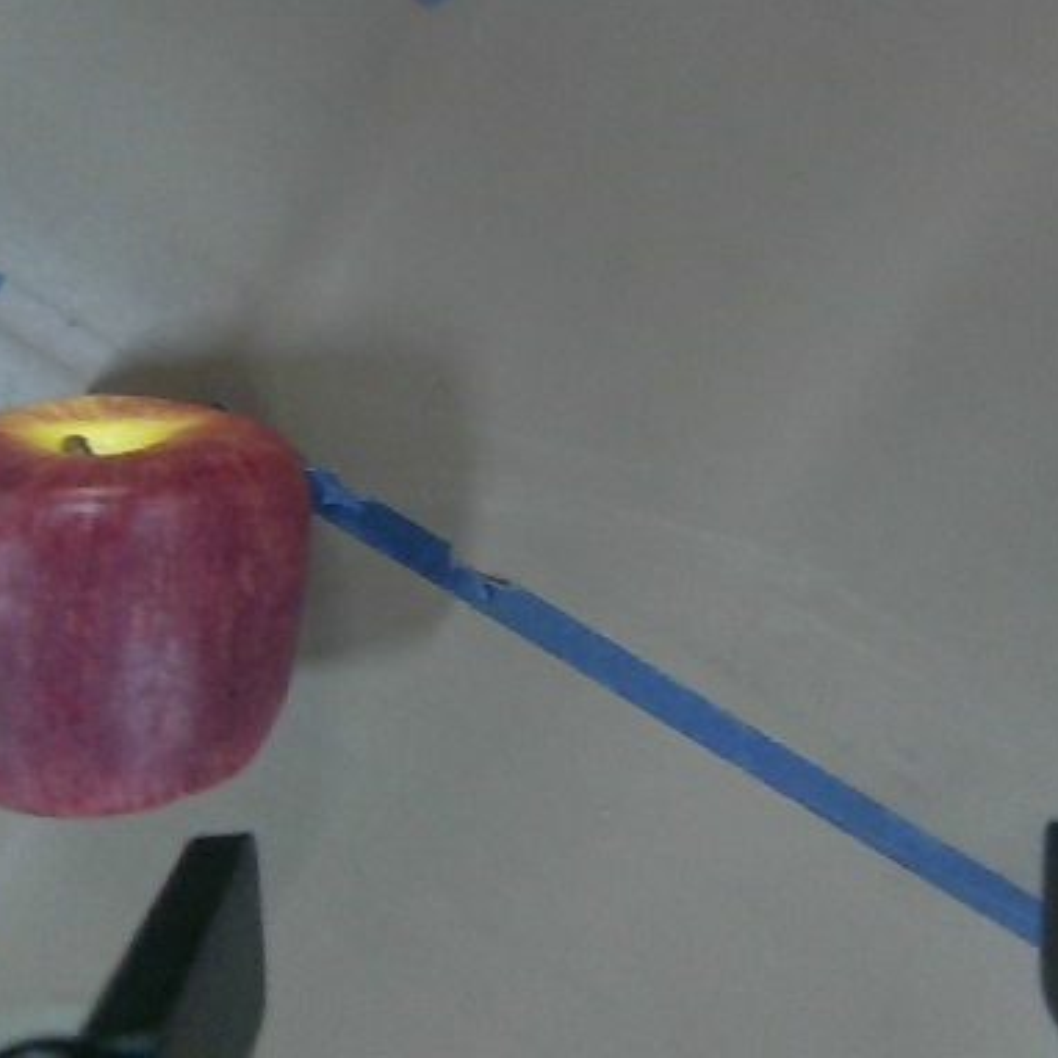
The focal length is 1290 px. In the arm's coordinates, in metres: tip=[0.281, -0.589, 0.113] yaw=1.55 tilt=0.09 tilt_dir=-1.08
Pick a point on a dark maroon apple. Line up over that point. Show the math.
Dark maroon apple: at (95, 571)
Where the gripper would land: (648, 582)
Error right in the picture ~ -0.091 m
Error up in the picture ~ 0.021 m
Picture right, in the arm's axes = (cos(yaw), sin(yaw)) = (cos(1.55), sin(1.55)) = (0.021, 1.000)
Picture up, in the arm's axes = (-sin(yaw), cos(yaw)) = (-1.000, 0.021)
Move = error right * picture right + error up * picture up = -0.091 * (0.021, 1.000) + 0.021 * (-1.000, 0.021) = (-0.023, -0.091) m
New position = tip + move = (0.281, -0.589) + (-0.023, -0.091) = (0.258, -0.680) m
Distance to move = sqrt((-0.023)**2 + (-0.091)**2) = 0.094 m
Lined up before the move (within 0.02 m)? 0.094 >= 0.02, so no
